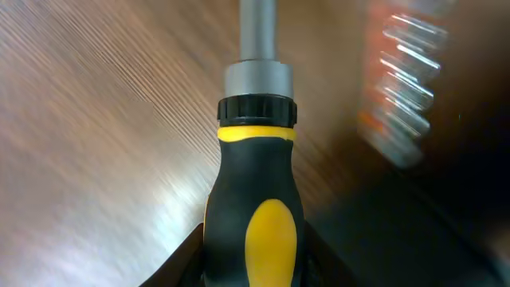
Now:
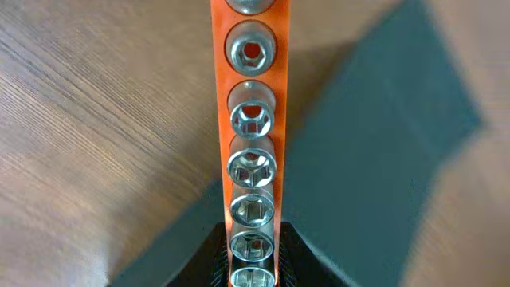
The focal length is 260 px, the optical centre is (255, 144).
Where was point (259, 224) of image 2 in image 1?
moved
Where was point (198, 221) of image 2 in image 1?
[355, 255]
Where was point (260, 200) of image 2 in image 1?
moved
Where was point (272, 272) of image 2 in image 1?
moved
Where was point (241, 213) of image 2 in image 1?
moved
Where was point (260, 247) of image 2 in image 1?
moved
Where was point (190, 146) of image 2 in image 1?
[349, 137]
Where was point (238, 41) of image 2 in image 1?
moved
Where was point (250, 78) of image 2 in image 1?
moved
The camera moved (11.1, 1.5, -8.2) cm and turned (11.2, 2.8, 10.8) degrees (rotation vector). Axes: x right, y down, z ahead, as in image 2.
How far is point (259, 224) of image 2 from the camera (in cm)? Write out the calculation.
Same point in image 1: it moved, so can't triangulate
Estimated depth ≈ 8.0 cm
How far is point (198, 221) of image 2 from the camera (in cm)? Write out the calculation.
Same point in image 1: (355, 255)
Lens distortion: small
With the camera's turn undone = (355, 255) rotated by (-11.2, -2.8, -10.8) degrees = (376, 296)
Shift in x = 376 - 198 = 178 px
Pixels from centre = 376 - 255 = 121 px
Depth = (focal length * move right - pixels from centre * move ahead) / shift = (260 * 11.1 - 121 * (-8.2)) / 178 = (2886 - (-992.2)) / 178 = 3878.2 / 178 = 21.8 cm
